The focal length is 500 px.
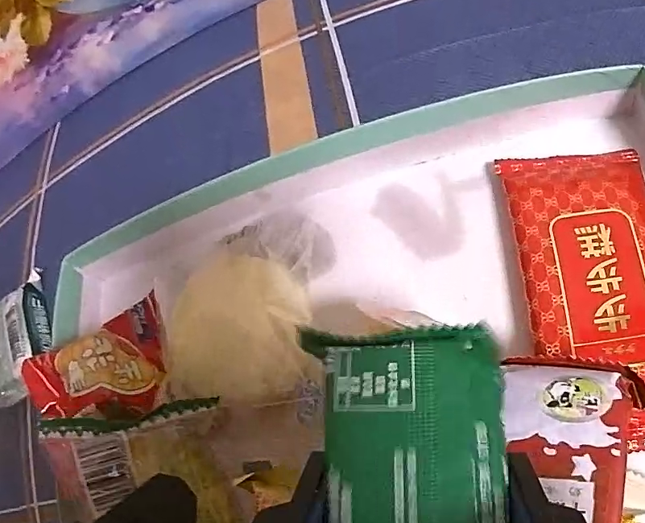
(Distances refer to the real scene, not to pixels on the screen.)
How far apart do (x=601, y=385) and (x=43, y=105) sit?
1.404 ft

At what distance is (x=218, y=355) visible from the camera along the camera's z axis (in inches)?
6.57

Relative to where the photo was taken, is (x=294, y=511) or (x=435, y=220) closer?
(x=294, y=511)

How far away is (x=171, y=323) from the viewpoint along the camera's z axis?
0.18 metres

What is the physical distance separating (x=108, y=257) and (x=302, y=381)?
13.8 centimetres

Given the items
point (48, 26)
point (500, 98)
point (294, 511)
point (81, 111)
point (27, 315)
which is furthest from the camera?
point (81, 111)

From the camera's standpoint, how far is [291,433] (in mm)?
163

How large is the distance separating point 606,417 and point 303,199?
158 millimetres

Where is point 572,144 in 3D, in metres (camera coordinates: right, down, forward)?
(0.103, -0.053, 0.187)

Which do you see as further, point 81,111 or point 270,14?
point 81,111

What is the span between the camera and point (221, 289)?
0.567 ft

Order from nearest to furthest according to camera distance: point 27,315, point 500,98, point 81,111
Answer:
point 500,98, point 27,315, point 81,111

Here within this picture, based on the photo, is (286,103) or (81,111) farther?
(81,111)

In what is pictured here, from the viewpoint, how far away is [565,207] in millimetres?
170

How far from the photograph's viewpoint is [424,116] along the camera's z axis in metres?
0.19

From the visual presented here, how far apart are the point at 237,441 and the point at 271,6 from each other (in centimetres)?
28.5

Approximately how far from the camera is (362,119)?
237mm

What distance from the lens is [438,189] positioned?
202 millimetres

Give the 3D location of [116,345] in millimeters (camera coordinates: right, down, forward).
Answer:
(-86, 31, 190)

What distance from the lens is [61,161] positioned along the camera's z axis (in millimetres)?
341

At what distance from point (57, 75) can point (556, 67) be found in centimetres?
35.2

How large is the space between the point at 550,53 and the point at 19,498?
15.33 inches

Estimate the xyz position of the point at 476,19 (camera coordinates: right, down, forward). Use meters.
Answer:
(0.077, -0.136, 0.240)
